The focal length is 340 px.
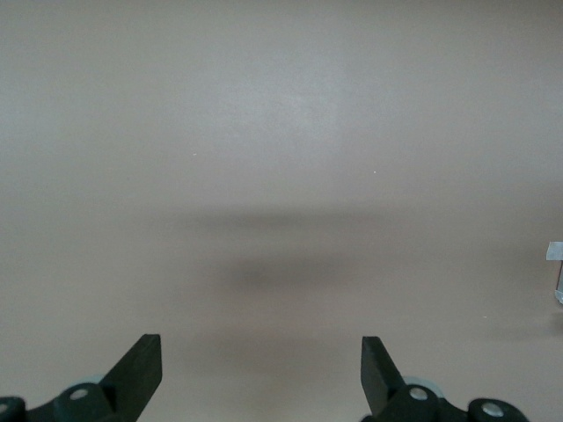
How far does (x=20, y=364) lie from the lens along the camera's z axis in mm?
586

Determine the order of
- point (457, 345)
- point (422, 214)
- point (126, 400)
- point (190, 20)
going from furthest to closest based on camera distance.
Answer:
point (457, 345), point (422, 214), point (190, 20), point (126, 400)

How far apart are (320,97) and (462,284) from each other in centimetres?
37.7

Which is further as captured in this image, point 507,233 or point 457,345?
point 457,345

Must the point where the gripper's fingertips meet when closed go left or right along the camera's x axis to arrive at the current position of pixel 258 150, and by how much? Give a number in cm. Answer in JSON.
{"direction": "left", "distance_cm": 2.9}

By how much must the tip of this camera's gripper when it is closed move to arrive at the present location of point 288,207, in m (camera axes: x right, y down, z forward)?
(0.018, -0.074, 0.369)

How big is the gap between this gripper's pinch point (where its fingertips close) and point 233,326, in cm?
43.2

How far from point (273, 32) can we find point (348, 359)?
533 mm

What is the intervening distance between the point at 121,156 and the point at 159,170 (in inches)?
2.42

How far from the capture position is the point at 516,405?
59.6 cm

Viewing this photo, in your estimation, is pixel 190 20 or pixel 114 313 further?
pixel 114 313

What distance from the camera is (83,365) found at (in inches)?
23.06

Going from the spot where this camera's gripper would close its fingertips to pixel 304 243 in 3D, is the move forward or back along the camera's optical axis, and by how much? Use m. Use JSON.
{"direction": "forward", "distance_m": 0.380}

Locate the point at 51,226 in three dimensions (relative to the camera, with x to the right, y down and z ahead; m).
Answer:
(-0.373, 0.019, 0.541)

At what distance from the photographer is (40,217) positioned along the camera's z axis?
0.538 meters

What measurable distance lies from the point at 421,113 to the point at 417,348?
38.6 centimetres

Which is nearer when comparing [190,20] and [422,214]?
[190,20]

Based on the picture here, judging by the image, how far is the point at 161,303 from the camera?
0.564 m

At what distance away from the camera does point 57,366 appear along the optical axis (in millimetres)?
587

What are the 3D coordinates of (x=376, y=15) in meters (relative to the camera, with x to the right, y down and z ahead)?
(0.132, -0.284, 0.481)

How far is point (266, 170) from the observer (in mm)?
523

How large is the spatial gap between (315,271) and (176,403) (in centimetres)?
34.5

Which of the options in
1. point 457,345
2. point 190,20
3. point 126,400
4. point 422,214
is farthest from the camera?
point 457,345

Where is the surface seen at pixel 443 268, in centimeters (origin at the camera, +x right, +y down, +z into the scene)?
(25.9, 8.7, 55.0)

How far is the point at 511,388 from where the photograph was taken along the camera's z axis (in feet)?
1.936

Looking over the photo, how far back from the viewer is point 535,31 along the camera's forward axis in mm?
484

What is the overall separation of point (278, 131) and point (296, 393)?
17.60 inches
